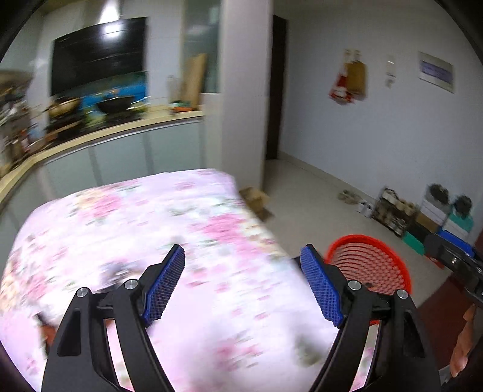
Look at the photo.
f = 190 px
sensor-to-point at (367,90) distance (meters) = 1.258
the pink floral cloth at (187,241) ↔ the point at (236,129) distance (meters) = 0.867
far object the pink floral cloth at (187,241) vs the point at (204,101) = point at (204,101)
